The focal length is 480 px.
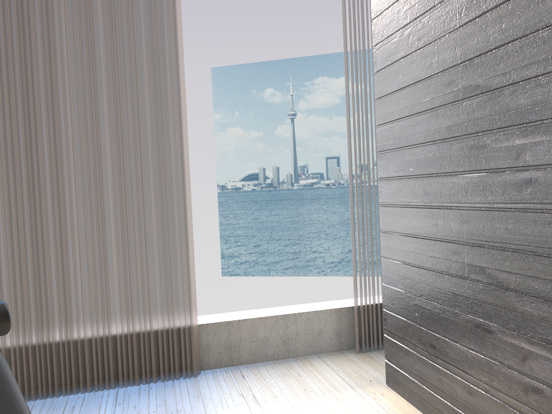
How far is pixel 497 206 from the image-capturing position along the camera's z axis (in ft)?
5.04

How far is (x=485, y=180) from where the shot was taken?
5.19 feet

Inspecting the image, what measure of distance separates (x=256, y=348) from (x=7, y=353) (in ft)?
4.15

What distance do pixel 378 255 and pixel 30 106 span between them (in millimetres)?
30016

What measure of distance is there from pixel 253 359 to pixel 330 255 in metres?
29.5

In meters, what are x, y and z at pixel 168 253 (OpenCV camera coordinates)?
(-0.57, 0.24, 2.54)

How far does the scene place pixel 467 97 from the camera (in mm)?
1651

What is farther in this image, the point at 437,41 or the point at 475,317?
the point at 437,41

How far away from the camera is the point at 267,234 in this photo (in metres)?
32.9

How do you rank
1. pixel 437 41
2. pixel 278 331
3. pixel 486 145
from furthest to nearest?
1. pixel 278 331
2. pixel 437 41
3. pixel 486 145

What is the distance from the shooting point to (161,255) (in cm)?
250

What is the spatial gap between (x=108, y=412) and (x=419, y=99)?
1.94 meters

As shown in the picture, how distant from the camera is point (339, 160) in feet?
103

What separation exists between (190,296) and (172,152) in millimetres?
767

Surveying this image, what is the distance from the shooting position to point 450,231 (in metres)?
1.78

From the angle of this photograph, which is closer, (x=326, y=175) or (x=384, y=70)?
(x=384, y=70)

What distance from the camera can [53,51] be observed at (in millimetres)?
2346

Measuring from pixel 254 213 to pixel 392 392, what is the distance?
30929 mm

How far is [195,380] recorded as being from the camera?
2513mm

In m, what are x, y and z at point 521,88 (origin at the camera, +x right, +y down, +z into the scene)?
(0.72, -0.35, 1.41)

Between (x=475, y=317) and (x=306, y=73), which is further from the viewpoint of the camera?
(x=306, y=73)

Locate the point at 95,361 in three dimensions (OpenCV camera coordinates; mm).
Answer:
(-914, 783, 2423)

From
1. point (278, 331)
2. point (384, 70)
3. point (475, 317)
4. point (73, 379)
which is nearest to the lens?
point (475, 317)
